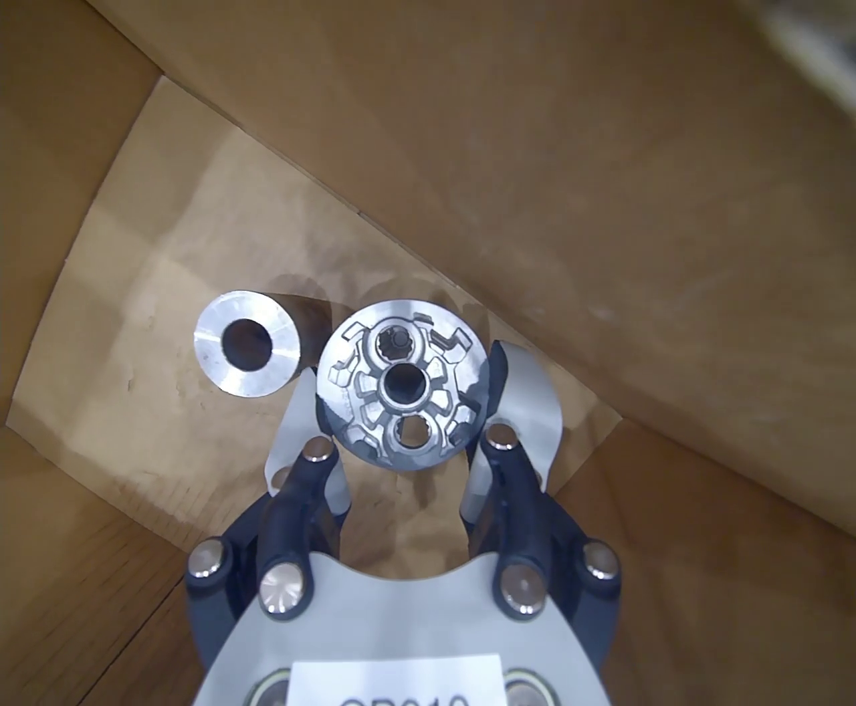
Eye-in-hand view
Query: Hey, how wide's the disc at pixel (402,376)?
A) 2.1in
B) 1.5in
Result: A) 2.1in
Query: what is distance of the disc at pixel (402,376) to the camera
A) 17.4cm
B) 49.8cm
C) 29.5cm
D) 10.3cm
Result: D) 10.3cm
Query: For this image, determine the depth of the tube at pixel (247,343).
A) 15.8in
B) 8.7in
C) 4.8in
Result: C) 4.8in
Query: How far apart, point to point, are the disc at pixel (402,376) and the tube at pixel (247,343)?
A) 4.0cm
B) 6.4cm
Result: B) 6.4cm
